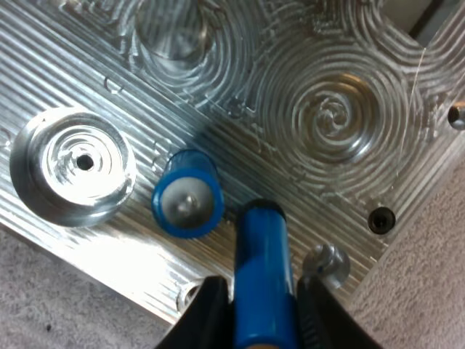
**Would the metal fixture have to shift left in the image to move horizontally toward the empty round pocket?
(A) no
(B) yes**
B

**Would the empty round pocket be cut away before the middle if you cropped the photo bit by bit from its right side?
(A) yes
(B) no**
B

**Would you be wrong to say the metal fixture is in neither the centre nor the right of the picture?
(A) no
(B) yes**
B

